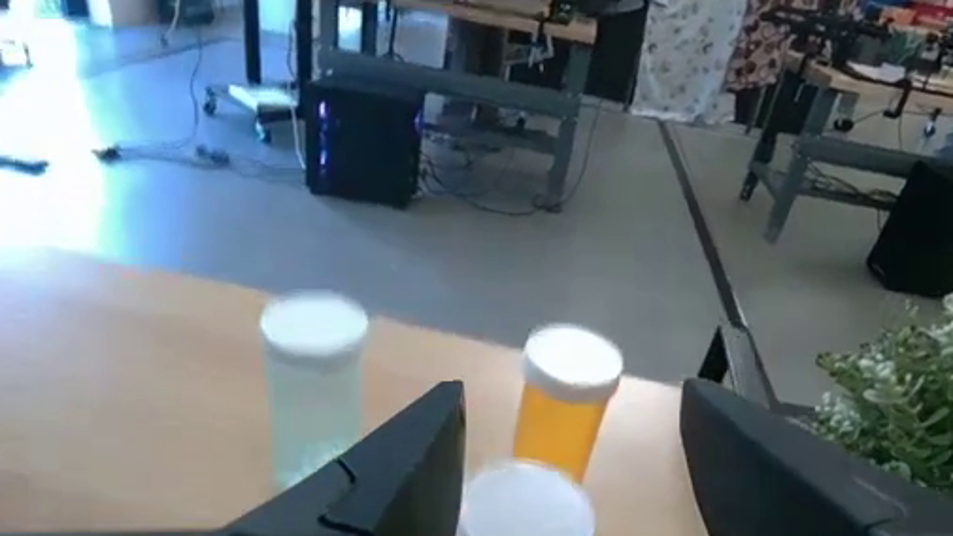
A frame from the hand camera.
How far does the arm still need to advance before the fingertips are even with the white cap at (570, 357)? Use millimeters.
53

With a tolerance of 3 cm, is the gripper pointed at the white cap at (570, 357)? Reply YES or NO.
YES.

